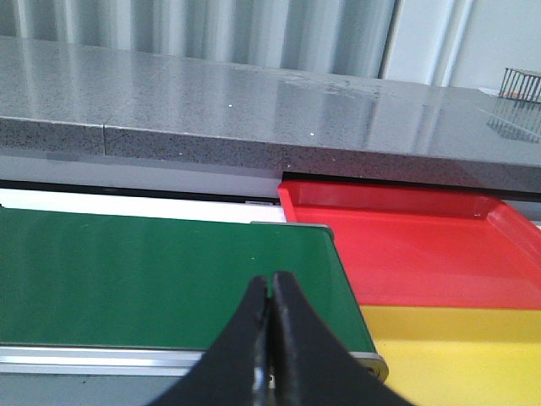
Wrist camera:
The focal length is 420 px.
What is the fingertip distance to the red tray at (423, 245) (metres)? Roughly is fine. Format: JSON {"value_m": 0.44}
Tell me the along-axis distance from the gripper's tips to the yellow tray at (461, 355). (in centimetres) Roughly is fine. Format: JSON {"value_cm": 19}
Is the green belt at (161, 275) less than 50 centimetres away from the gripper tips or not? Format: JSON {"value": true}
